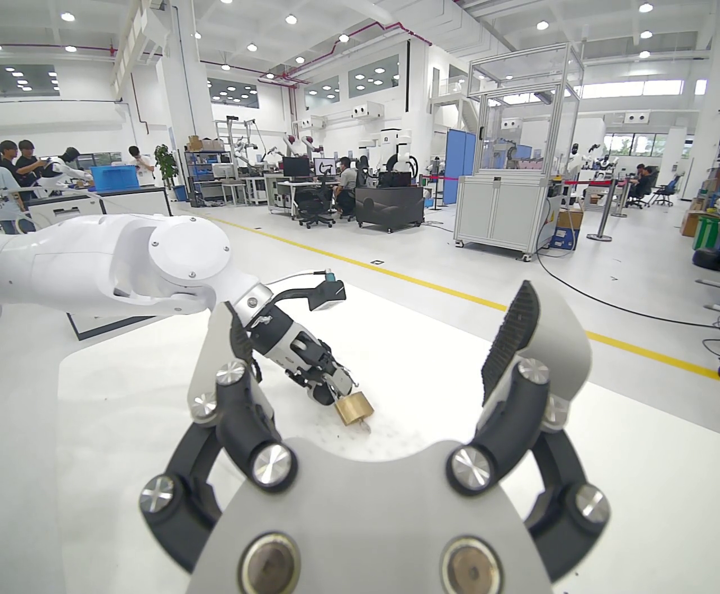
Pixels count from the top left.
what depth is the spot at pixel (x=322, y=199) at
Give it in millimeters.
approximately 5055 mm
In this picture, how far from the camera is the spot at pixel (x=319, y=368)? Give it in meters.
approximately 0.332 m
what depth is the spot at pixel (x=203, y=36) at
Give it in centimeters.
approximately 513.8 cm
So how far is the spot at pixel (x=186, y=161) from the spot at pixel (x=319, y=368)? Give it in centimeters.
approximately 671.2 cm
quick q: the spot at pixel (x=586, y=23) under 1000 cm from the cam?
yes
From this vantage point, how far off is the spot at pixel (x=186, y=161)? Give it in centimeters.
approximately 528.4 cm
